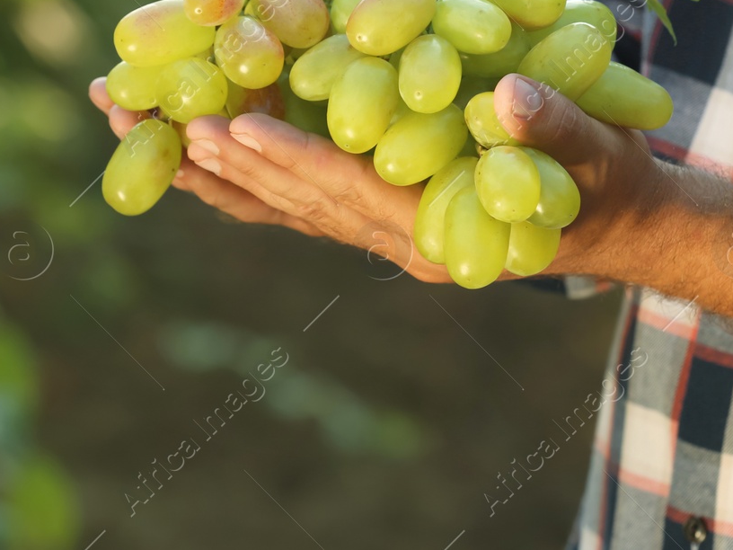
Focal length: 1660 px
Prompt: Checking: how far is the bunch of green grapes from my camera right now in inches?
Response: 21.4

